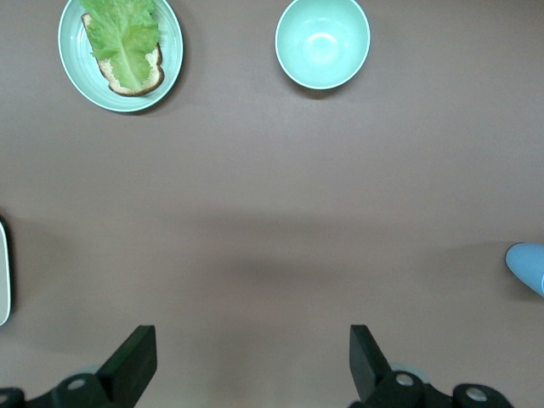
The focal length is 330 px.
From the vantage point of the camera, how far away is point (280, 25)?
1.587 feet

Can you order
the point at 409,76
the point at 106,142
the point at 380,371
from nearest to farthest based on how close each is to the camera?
the point at 380,371, the point at 409,76, the point at 106,142

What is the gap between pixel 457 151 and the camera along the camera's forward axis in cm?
53.7

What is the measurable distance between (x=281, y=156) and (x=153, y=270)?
1.033 ft

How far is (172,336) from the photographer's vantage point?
62.9cm

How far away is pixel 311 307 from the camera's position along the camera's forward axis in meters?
0.60

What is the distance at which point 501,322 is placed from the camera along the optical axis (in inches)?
23.04

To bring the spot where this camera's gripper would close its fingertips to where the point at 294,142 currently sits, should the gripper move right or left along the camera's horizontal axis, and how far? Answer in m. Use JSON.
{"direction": "right", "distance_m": 0.043}

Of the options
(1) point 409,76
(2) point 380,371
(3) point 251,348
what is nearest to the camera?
(2) point 380,371

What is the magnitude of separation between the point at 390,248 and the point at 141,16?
0.55m

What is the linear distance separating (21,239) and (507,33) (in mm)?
901

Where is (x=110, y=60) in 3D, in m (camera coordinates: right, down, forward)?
(-0.263, -0.234, 0.521)

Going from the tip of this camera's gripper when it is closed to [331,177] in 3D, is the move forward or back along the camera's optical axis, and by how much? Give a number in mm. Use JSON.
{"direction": "forward", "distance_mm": 393}

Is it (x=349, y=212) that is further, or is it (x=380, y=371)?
(x=349, y=212)

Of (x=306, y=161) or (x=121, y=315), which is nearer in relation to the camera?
(x=306, y=161)

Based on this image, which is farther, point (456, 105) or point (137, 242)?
point (137, 242)

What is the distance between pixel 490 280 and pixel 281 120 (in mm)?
459

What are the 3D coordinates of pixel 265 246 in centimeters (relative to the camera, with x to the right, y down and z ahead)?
(-1.6, 6.8, 58.5)

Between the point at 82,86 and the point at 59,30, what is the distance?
88 mm

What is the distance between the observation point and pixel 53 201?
59.5 cm

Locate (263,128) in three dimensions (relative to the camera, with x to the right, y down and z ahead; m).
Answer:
(-0.019, -0.132, 0.550)

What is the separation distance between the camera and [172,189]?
57.8 centimetres

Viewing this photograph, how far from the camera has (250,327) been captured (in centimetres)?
61.6

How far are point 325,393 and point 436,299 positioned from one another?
0.906ft

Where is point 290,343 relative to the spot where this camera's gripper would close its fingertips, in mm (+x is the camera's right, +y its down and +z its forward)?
(40, 194, 453)

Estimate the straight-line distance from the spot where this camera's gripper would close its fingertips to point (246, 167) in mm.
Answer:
421

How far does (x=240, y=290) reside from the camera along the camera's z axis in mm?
603
